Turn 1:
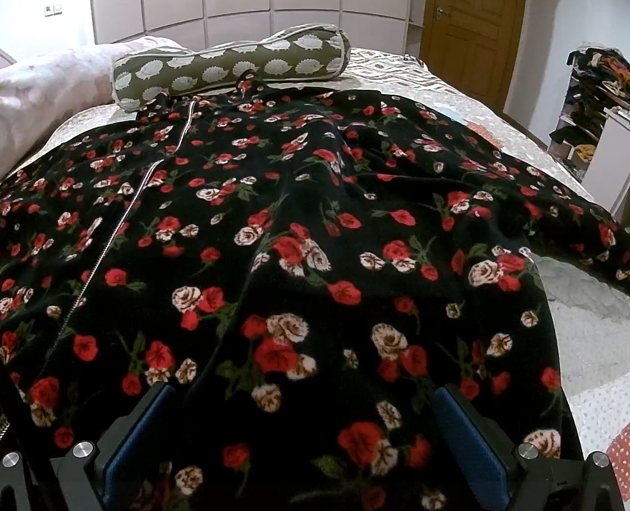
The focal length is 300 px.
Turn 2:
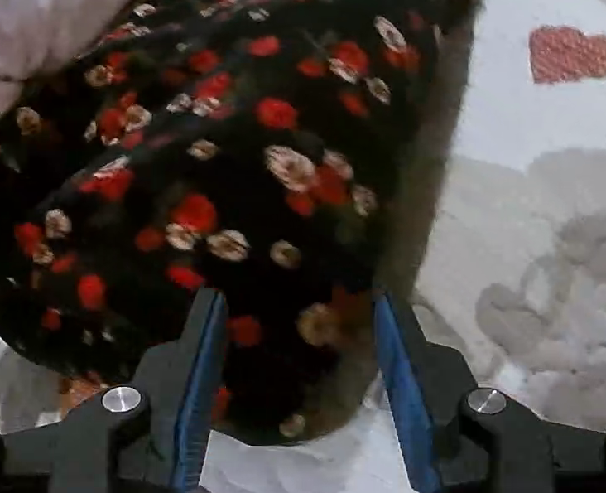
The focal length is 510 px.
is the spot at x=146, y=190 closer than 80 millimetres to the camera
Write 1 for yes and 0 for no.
0
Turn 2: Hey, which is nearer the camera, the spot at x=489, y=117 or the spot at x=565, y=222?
the spot at x=565, y=222
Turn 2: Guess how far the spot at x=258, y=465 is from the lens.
200 millimetres
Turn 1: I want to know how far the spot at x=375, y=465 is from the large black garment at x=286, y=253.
87 millimetres
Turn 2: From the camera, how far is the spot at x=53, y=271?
188 millimetres
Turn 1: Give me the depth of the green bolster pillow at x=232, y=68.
419 millimetres
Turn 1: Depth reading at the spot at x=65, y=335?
98 millimetres
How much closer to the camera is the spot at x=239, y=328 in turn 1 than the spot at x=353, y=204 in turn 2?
87 millimetres
